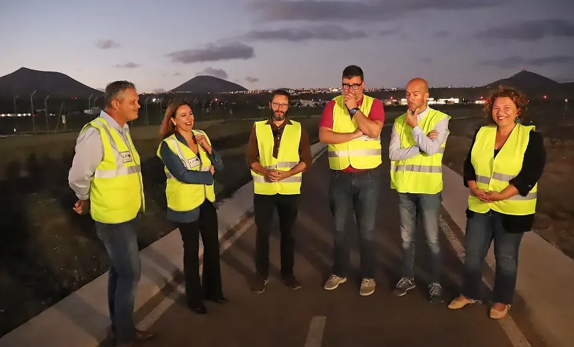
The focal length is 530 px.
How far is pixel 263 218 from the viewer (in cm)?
591

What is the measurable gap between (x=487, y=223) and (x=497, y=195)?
1.19 feet

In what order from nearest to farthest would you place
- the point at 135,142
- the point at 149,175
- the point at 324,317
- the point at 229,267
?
the point at 324,317 < the point at 229,267 < the point at 149,175 < the point at 135,142

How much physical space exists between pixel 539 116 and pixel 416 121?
6161 centimetres

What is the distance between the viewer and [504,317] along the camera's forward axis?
5.04m

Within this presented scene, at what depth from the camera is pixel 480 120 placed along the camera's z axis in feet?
204

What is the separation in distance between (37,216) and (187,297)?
6046 millimetres

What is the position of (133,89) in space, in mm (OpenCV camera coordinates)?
(-1240, -675, 4266)

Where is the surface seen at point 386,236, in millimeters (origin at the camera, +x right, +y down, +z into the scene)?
(1566, 991, 8328)

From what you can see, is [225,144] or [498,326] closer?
[498,326]

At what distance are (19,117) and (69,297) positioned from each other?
198ft

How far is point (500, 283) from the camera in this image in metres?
5.02

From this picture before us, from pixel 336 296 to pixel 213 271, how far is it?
4.40 feet

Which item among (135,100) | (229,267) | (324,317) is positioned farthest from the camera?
(229,267)

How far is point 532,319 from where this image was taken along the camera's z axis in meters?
4.98

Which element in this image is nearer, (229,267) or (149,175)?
(229,267)

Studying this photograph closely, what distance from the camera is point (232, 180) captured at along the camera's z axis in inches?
648

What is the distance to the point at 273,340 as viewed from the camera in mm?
4641

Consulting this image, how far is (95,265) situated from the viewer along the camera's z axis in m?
7.41

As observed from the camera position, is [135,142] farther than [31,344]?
Yes

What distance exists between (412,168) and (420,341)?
173 cm

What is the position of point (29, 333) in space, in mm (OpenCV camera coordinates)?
(-2290, 1420, 4691)

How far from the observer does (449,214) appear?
9664 mm
